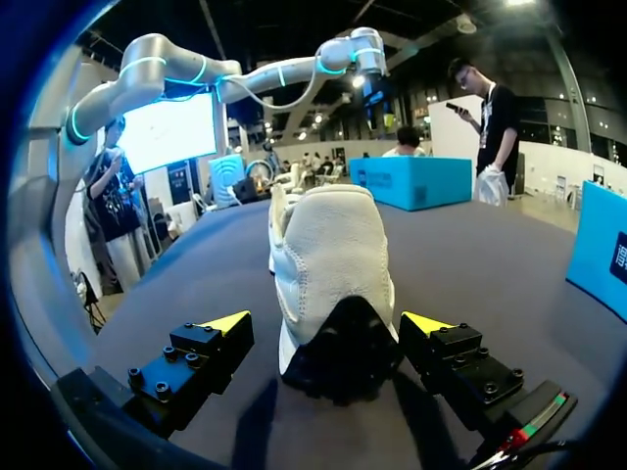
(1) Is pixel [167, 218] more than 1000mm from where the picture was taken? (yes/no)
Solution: Yes.
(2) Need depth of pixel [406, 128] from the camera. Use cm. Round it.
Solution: Roughly 141cm from the viewpoint.
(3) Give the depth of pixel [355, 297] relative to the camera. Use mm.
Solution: Depth: 86mm.
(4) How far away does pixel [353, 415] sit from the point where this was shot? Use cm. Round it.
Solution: 9cm from the camera.
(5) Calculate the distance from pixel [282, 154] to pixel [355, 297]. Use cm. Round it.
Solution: It comes to 718cm.
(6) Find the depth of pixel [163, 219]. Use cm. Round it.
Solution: 276cm or so.
